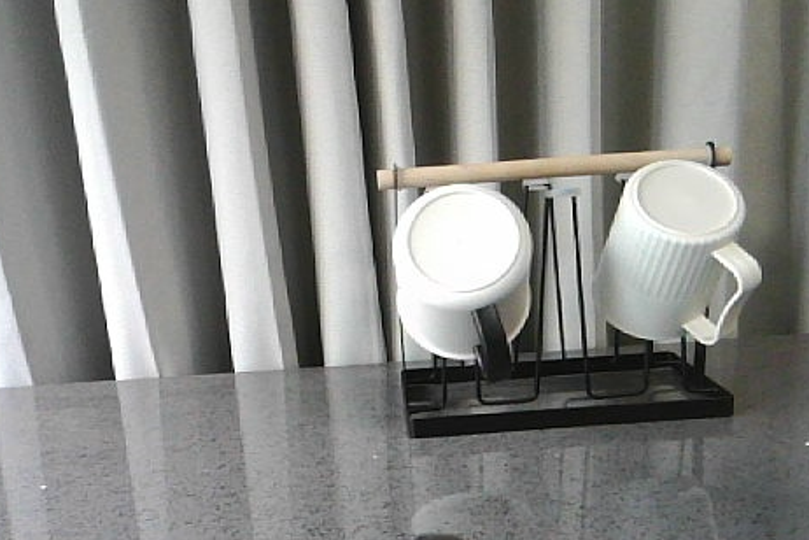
Q: How wide does the hand have to open to take the cup at column 668, row 255?
A: ~10.0 centimeters
Q: Checking: how far is the cup at column 668, row 255 from my camera right now?
A: ~54.3 centimeters
